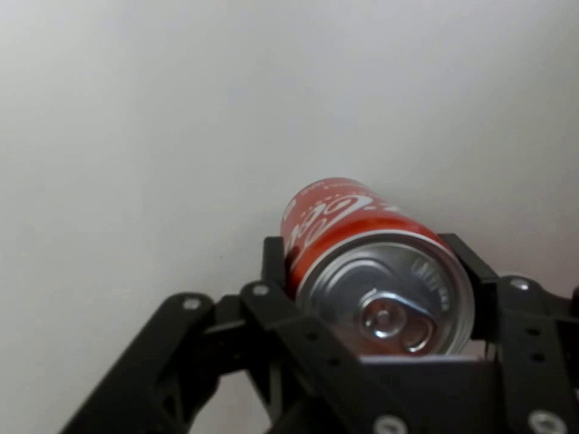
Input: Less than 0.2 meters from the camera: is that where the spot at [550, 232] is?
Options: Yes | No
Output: No
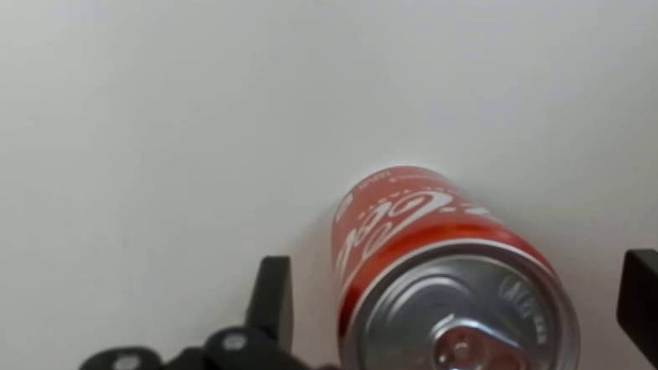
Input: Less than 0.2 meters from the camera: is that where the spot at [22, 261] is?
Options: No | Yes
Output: No
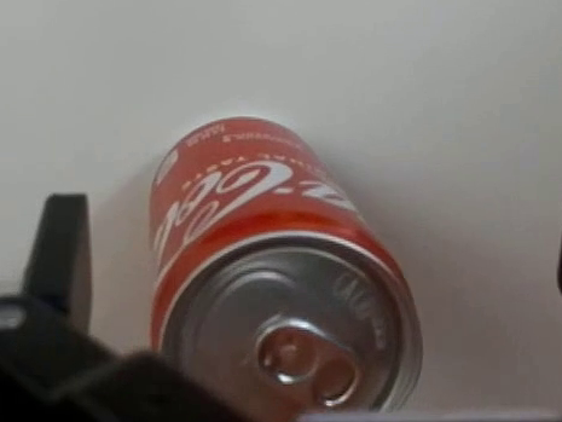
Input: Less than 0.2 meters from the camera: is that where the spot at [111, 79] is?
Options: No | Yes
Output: No
